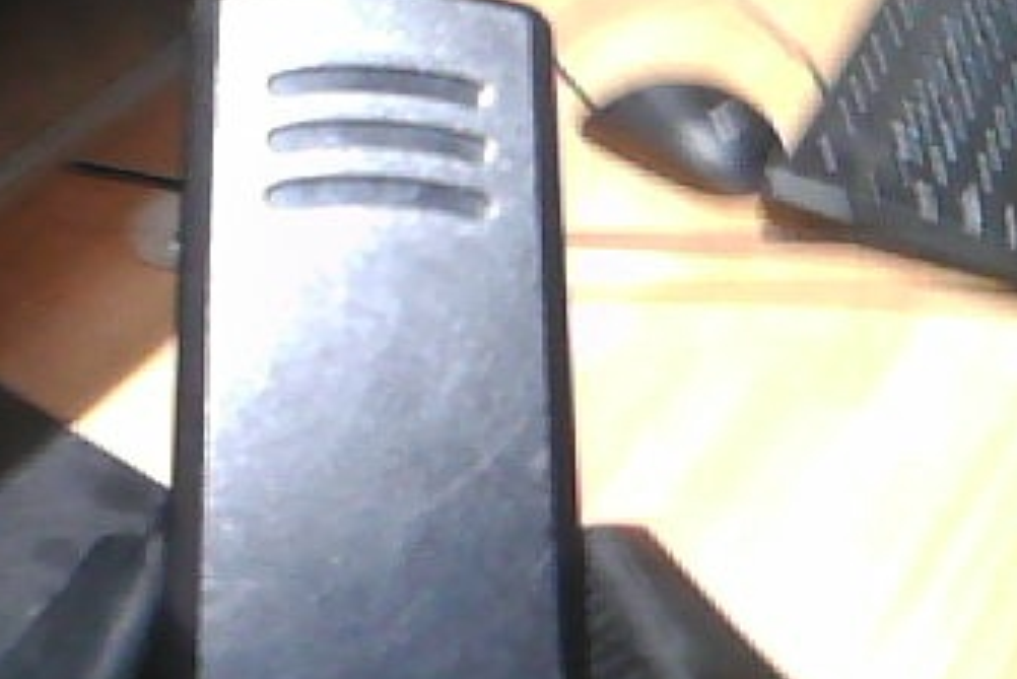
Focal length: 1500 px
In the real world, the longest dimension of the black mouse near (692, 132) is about 0.082 m.
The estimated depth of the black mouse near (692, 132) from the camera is 0.707 m.
